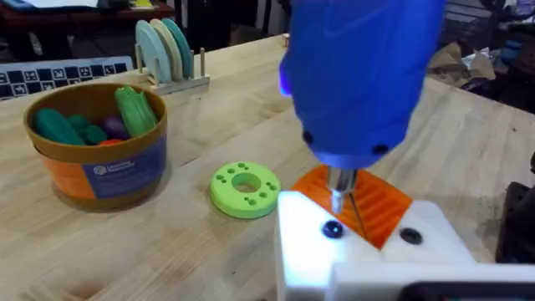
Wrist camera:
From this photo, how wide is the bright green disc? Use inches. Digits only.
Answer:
3.4
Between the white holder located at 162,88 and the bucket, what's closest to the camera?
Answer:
bucket
